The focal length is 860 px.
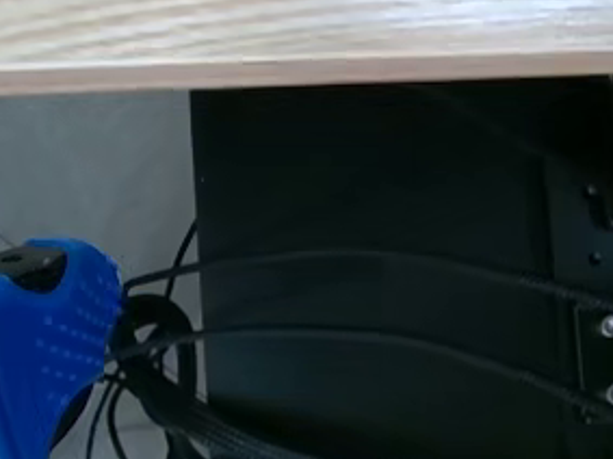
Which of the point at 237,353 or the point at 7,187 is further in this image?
the point at 7,187

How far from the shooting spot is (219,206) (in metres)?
0.387

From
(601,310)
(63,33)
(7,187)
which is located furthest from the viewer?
(7,187)

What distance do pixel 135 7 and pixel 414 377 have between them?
0.266 metres

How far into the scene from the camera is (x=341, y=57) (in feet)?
0.504

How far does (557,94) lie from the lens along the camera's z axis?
39.3 centimetres

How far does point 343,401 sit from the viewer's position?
380 millimetres

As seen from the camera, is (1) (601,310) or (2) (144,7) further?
(1) (601,310)

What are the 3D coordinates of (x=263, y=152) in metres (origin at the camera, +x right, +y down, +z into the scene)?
(-0.019, -0.035, 0.390)

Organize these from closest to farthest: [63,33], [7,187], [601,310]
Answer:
[63,33]
[601,310]
[7,187]

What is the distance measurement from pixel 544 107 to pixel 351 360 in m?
0.148

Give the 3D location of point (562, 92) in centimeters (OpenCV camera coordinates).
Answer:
(12.1, -6.5, 39.3)

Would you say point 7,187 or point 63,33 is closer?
point 63,33

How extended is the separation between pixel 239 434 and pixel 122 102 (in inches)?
24.80

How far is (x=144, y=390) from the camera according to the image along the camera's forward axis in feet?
1.300

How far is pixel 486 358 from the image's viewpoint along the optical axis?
38.0 cm

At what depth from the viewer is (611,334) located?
1.215ft

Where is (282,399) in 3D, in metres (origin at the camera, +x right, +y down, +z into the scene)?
(-0.010, 0.075, 0.379)

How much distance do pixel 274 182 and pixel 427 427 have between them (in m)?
0.131

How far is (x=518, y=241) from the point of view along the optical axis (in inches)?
15.26

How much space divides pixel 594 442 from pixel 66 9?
1.040 ft

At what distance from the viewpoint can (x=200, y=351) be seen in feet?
1.388
